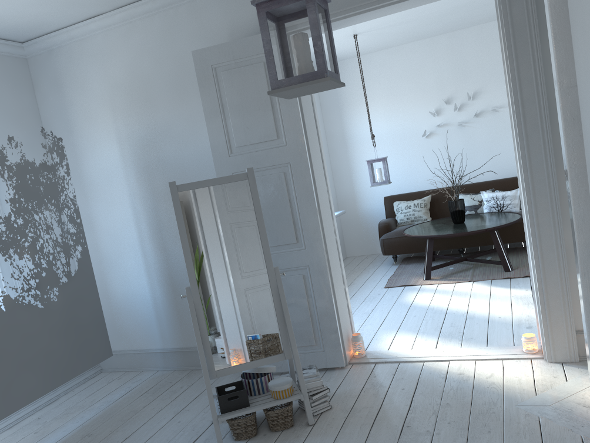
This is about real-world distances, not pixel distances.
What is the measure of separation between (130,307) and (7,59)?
2212mm

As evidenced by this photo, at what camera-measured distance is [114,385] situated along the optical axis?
13.7ft

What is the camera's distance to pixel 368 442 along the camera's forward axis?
266 centimetres

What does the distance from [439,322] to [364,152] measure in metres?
3.69

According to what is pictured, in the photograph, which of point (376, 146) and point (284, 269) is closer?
point (284, 269)

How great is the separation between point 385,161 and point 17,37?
3857 millimetres

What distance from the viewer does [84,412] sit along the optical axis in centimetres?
374

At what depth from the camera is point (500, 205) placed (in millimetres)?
6356

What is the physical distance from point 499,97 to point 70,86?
16.8 ft

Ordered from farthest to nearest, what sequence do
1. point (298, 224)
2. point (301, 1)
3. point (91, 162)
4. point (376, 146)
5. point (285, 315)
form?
point (376, 146) > point (91, 162) > point (298, 224) > point (285, 315) > point (301, 1)

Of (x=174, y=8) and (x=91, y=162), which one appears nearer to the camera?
(x=174, y=8)

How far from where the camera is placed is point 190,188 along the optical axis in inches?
116

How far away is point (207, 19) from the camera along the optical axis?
3701mm

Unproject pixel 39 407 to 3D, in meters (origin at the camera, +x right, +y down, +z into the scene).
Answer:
(-1.94, 1.41, 3.95)

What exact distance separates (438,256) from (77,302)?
4182mm

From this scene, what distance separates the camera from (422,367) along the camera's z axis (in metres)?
3.46

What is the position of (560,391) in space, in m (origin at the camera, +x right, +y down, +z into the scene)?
(1.44, 0.92, 2.81)

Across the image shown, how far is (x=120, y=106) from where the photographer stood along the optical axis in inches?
161

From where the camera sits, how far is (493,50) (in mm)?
6658

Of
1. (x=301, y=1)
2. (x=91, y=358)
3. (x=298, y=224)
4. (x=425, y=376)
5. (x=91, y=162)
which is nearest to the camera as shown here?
(x=301, y=1)

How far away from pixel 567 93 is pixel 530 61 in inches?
107

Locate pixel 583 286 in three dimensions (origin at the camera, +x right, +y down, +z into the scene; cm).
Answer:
(32, 7, 58)

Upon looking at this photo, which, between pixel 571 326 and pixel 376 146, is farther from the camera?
pixel 376 146
